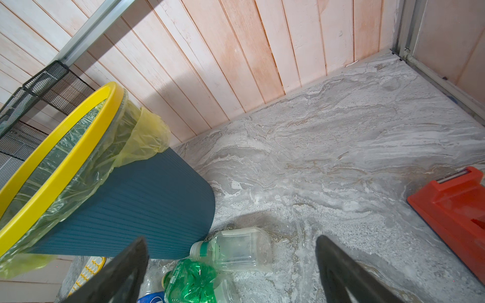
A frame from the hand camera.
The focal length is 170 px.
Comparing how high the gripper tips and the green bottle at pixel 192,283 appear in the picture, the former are higher.
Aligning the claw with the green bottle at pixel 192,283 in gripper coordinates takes 6 cm to the left and 20 cm down.
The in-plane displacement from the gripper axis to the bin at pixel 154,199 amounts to 12 cm to the left and 10 cm down.
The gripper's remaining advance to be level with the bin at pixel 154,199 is 14 cm.
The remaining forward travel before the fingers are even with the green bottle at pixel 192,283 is 8 cm.
